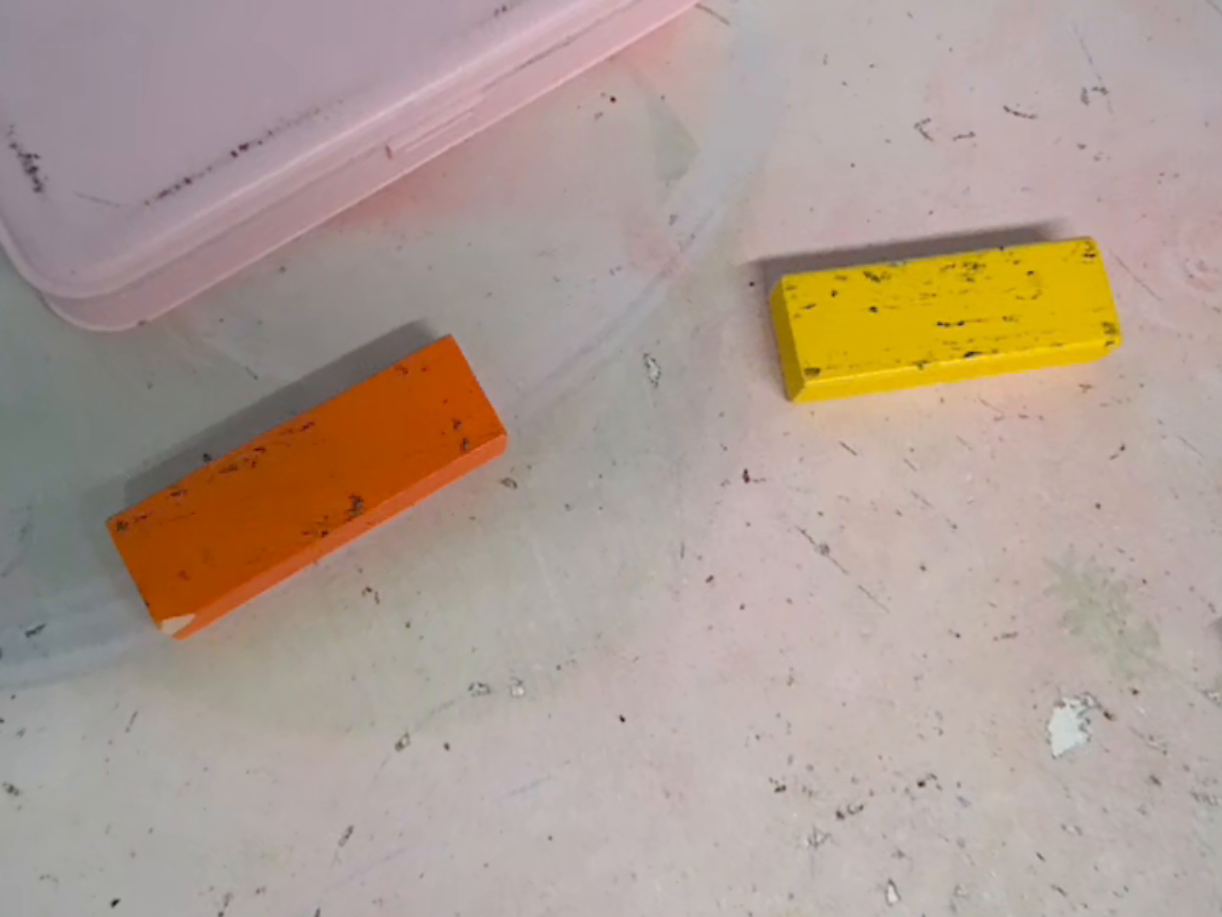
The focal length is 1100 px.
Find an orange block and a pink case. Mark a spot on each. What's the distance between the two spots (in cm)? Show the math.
Orange block: pixel (212, 541), depth ≈ 25.1 cm
Pink case: pixel (278, 22), depth ≈ 26.7 cm
Offset across the image ≈ 11.6 cm
Depth offset = 26.7 - 25.1 = 1.6 cm
Straight-line distance = √(offset across the image² + depth offset²) = √(11.6² + 1.6²) = 11.7 cm
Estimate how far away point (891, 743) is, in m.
0.271
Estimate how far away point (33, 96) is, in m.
0.255
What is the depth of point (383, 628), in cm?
26.3
